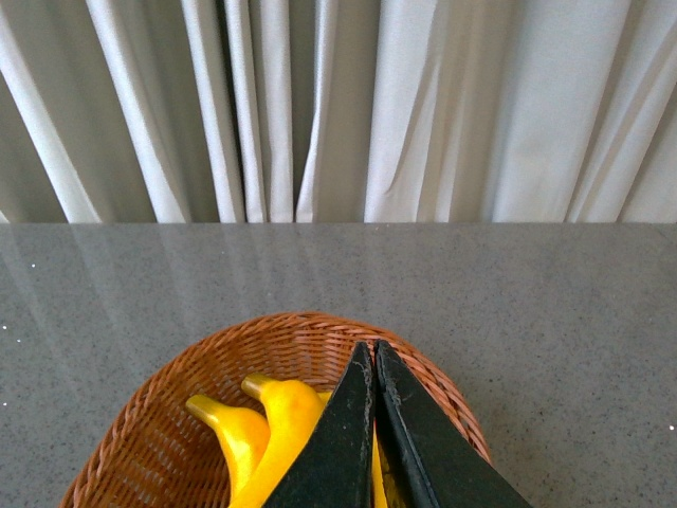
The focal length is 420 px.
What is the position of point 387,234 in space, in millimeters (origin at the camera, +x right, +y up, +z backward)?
(68, 34, -583)

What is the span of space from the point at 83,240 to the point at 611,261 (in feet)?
2.297

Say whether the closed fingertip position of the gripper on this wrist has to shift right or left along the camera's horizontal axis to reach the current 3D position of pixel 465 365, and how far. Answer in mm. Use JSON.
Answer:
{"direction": "right", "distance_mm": 110}

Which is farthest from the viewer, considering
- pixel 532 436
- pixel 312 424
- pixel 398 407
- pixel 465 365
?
pixel 465 365

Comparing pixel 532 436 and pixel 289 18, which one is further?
pixel 289 18

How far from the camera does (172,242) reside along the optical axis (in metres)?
0.575

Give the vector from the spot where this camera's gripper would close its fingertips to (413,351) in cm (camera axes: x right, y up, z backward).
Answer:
(4.8, -4.7, -21.4)

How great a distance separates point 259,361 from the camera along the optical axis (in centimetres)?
34.4

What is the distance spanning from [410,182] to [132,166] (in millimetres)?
401

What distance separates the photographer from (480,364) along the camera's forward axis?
0.389 meters

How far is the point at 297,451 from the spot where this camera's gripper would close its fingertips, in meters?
0.161

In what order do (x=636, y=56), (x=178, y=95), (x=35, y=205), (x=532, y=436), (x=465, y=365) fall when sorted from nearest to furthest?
1. (x=532, y=436)
2. (x=465, y=365)
3. (x=636, y=56)
4. (x=178, y=95)
5. (x=35, y=205)

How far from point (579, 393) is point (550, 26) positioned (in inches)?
14.88

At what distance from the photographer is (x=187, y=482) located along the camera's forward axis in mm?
291

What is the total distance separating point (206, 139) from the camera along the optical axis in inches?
21.59

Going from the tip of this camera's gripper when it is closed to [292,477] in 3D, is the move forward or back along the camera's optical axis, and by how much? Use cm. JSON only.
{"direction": "back", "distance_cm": 4.1}

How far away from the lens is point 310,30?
0.475m

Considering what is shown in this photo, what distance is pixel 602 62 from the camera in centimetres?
45.5

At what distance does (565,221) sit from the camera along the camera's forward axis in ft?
1.978

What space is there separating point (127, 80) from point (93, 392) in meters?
0.355

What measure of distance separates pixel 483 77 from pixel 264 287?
35.8 cm

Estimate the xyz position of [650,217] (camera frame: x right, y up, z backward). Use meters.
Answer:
(0.444, 0.059, -0.594)

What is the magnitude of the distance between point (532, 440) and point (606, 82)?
39.7cm

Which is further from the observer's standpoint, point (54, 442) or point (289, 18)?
point (289, 18)

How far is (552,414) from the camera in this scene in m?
0.345

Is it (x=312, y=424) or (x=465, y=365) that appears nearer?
(x=312, y=424)

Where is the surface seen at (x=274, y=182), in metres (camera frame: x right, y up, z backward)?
(-0.087, 0.104, -0.574)
